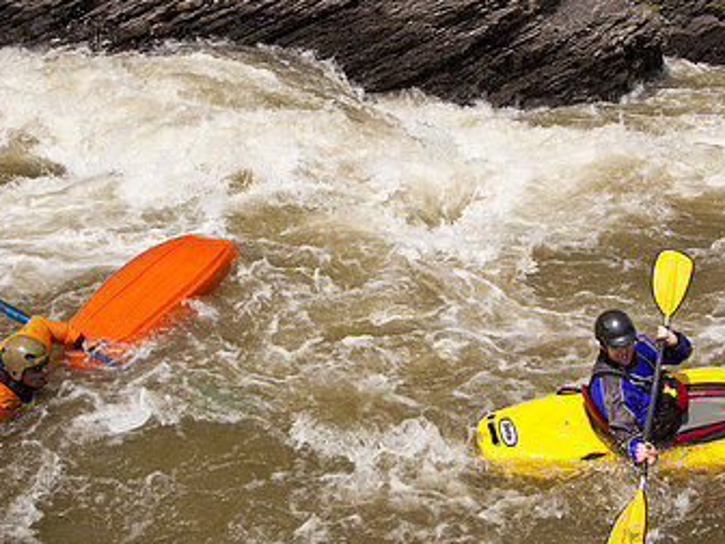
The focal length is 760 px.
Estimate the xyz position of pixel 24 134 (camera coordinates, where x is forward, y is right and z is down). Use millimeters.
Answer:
(7767, -3361, -1376)

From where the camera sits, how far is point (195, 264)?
17.0 feet

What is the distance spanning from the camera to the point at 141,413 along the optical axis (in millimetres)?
4184

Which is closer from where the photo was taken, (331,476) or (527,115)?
(331,476)

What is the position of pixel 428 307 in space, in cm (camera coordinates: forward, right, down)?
(508, 45, 24)

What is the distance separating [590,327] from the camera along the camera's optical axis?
480cm

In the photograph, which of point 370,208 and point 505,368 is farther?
point 370,208

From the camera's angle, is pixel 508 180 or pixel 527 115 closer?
pixel 508 180

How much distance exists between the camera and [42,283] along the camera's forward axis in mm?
5466

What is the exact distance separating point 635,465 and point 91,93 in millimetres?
6777

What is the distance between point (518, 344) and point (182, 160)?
12.5 feet

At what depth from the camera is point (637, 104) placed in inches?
349

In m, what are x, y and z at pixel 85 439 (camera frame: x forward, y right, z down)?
(4.03, -1.42, 0.86)

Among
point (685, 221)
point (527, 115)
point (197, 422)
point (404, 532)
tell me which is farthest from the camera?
point (527, 115)

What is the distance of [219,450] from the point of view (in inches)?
154

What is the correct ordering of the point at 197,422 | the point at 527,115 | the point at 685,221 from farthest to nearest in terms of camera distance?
the point at 527,115 > the point at 685,221 > the point at 197,422

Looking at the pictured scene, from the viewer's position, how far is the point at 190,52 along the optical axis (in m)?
8.89

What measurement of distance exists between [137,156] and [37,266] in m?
1.92

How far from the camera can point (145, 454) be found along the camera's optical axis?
3.91 meters

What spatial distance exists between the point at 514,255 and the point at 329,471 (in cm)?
255

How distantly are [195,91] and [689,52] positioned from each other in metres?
6.99

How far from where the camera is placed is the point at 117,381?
448 cm

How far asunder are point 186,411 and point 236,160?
3277 mm
